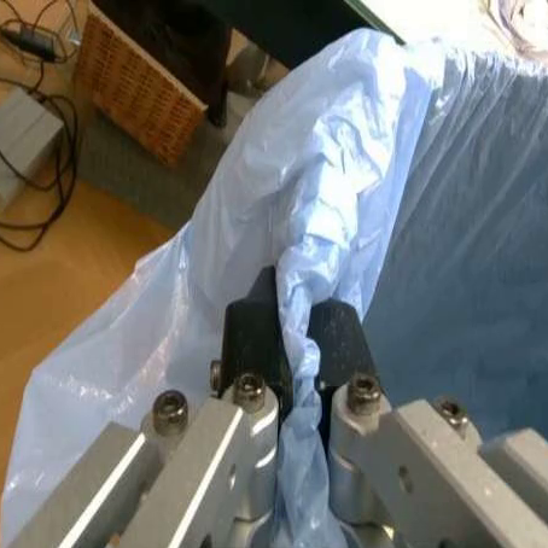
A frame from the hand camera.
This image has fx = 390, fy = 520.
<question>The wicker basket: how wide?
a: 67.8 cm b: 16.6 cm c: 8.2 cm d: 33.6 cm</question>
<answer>b: 16.6 cm</answer>
